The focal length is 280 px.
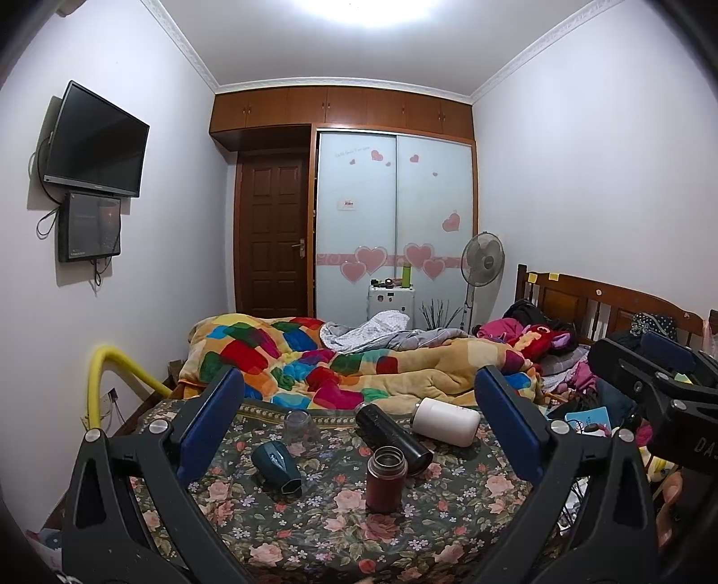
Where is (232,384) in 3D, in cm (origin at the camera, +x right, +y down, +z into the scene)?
(-5.6, 4.2, 10.7)

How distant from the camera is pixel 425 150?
2.246m

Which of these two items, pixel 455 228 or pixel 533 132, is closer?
pixel 533 132

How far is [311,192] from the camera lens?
7.200 ft

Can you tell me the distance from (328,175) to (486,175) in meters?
1.408

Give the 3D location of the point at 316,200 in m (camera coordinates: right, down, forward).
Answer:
(-0.371, -0.759, 2.251)

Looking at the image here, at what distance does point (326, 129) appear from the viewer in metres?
2.122

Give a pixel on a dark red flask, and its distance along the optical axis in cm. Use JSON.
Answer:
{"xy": [386, 478], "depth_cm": 31.4}

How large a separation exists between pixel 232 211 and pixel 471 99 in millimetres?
2790

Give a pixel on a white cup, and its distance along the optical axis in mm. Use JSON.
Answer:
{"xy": [446, 421], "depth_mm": 483}

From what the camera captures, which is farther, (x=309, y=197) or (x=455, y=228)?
(x=455, y=228)

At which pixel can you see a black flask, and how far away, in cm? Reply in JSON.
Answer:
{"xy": [394, 436], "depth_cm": 46.0}

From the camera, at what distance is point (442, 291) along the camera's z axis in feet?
8.081

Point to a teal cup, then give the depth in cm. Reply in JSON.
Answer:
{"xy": [276, 460], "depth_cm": 38.5}

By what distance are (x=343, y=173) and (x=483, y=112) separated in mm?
1458

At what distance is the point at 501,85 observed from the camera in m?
1.610

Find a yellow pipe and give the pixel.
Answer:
(94, 379)

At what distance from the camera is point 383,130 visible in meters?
2.156

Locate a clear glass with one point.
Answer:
(299, 423)

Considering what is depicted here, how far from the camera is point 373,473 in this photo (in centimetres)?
32.5

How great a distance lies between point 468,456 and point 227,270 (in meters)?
2.975

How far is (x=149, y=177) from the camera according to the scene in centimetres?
124.1

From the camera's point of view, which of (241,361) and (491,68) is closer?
(241,361)
